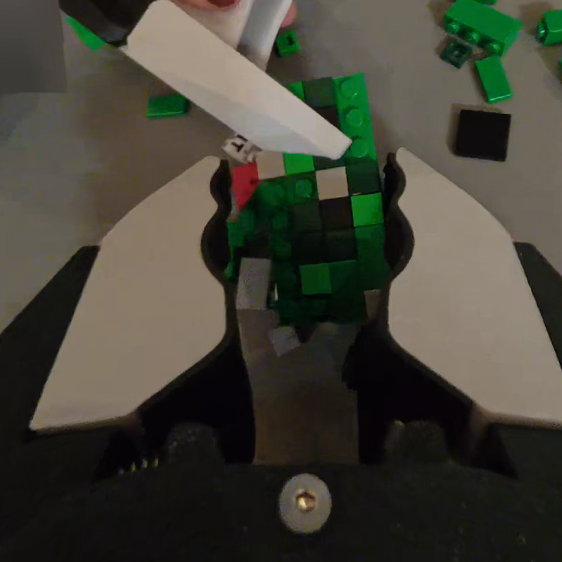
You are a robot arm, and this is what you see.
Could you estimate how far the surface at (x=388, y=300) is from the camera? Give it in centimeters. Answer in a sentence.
The camera sees the surface at (x=388, y=300) at a depth of 8.0 centimeters.
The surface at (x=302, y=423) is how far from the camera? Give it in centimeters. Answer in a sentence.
Along the camera's viewing axis, the surface at (x=302, y=423) is 14.7 centimeters out.
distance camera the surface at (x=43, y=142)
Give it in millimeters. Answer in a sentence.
The range from the camera to the surface at (x=43, y=142) is 186 millimeters.
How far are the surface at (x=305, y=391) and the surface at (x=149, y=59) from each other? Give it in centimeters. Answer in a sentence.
The Euclidean distance from the surface at (x=305, y=391) to the surface at (x=149, y=59) measures 10.4 centimeters.
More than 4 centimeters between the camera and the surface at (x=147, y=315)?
Yep.
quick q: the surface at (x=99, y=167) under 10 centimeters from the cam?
Nope.
